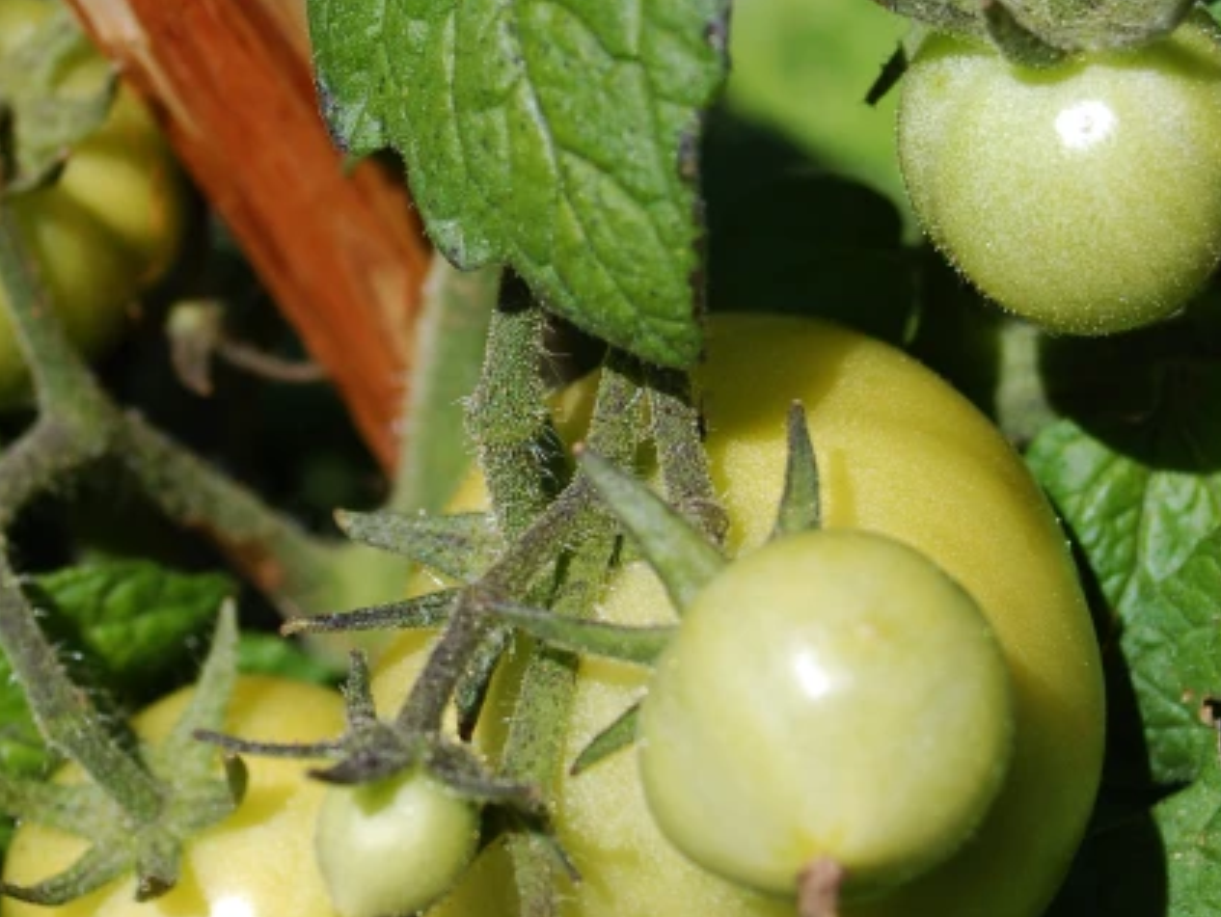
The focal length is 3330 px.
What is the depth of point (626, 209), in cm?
25.7
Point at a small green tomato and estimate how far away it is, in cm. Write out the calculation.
Location: (826, 715)
Edges: (652, 814), (988, 626)
Size in pixels = √((988 - 652)² + (814 - 626)²) = 385 px
Actual size ≈ 2.7 cm
Distance from the camera = focal length · actual size / size in pixels = 3330 · 2.7 / 385 = 23.4 cm
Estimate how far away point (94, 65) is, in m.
0.351
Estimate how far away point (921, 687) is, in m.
0.235
